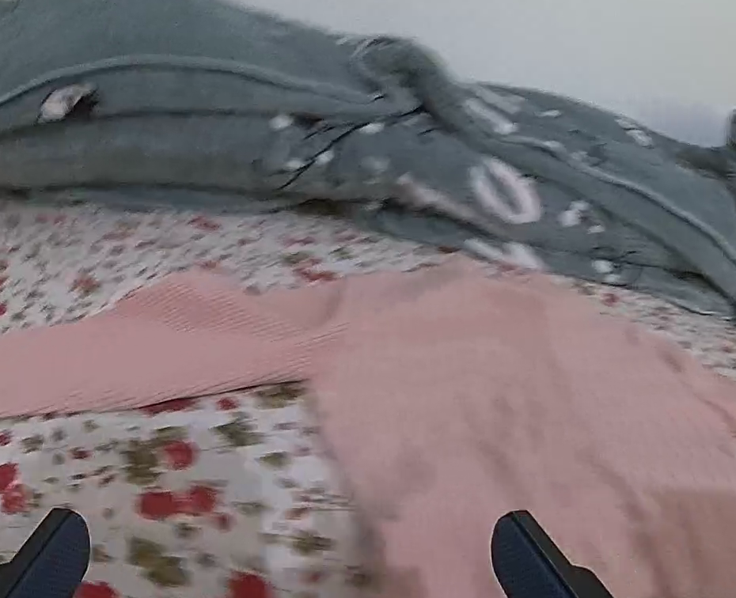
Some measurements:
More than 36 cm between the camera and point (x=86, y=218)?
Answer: yes
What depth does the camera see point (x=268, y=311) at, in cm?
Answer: roughly 36.6 cm
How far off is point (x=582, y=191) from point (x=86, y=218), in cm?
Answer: roughly 59.5 cm
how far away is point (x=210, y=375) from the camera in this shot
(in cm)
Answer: roughly 28.0 cm
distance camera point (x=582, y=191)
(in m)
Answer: roughly 0.554 m
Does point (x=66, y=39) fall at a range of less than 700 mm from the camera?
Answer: yes
